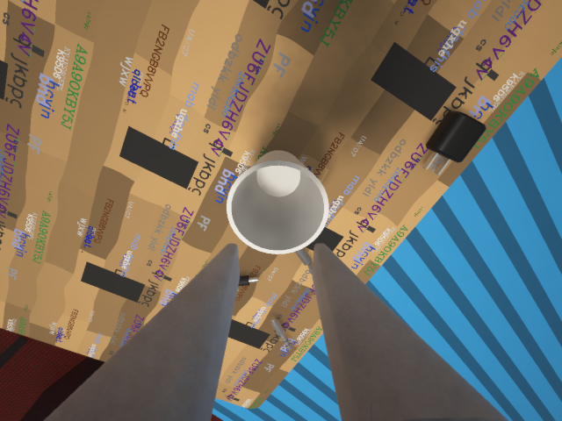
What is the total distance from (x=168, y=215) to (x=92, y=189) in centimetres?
7.2

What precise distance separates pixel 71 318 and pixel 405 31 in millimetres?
450

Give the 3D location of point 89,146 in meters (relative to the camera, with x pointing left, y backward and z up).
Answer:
(0.169, -0.231, 0.057)

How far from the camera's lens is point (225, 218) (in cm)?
26.0

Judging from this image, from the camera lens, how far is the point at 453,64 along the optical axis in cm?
20.6

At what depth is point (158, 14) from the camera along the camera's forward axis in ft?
0.631

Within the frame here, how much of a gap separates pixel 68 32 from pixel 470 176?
1.163 feet

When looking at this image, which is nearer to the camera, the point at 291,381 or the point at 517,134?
the point at 517,134

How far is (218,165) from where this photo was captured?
23.8 cm

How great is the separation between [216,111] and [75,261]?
224 millimetres

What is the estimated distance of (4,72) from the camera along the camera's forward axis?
207mm

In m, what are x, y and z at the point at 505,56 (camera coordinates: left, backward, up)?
(-0.175, -0.204, 0.120)

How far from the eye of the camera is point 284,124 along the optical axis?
0.735 feet

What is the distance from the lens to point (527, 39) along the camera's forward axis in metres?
0.199

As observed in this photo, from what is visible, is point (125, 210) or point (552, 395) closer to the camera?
point (125, 210)

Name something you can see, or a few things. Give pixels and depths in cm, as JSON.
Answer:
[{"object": "cup", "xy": [277, 204], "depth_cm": 23.4}, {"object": "plug", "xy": [453, 139], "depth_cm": 20.8}]

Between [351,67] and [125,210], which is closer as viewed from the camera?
[351,67]

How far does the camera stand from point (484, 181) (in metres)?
0.246
